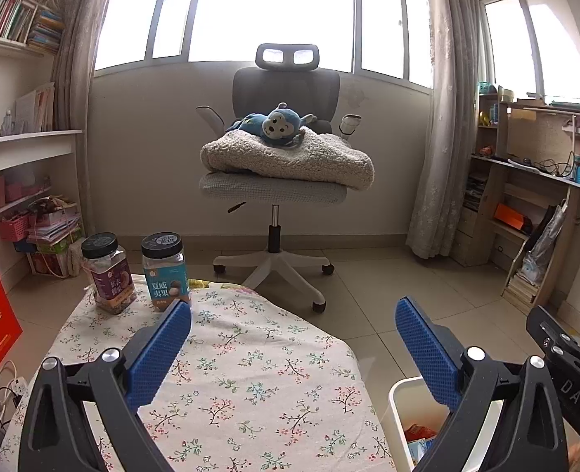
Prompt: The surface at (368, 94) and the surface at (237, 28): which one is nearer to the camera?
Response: surface at (237, 28)

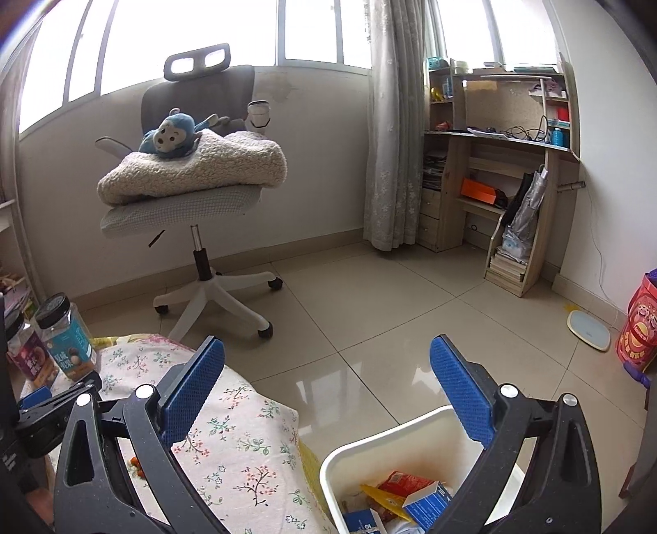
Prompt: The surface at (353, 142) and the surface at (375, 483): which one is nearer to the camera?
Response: surface at (375, 483)

